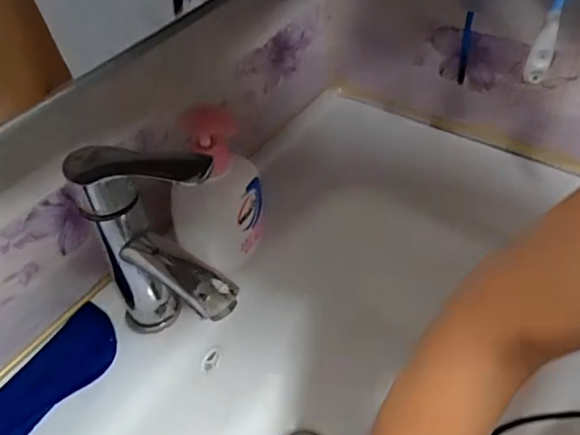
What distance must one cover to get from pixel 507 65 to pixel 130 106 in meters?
0.414

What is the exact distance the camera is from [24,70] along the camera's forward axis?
511mm

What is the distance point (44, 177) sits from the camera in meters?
0.434

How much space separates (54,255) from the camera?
465mm

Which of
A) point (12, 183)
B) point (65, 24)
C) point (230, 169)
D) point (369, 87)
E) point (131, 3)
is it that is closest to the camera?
point (12, 183)

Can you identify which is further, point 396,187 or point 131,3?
point 131,3

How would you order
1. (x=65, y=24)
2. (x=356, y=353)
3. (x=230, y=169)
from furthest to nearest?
(x=65, y=24), (x=356, y=353), (x=230, y=169)

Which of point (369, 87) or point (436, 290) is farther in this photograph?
point (369, 87)

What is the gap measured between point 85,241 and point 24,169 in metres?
0.093

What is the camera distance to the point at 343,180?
2.224 ft

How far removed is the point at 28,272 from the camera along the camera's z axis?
45.0cm

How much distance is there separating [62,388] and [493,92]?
0.560 metres

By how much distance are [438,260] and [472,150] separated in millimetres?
172

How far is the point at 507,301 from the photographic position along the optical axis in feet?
0.863

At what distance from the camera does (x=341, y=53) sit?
2.630 feet

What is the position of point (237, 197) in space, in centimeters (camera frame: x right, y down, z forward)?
(-4.9, -1.8, 48.8)

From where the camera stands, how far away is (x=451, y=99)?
685 millimetres

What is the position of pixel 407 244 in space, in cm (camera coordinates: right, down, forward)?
(13.1, 3.0, 58.1)

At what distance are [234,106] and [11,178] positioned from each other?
0.289 meters

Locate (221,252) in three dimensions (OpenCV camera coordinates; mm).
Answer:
(-66, 34, 501)

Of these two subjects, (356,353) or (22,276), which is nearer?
(22,276)

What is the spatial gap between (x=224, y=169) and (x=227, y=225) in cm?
5.2

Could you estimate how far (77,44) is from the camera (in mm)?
1133
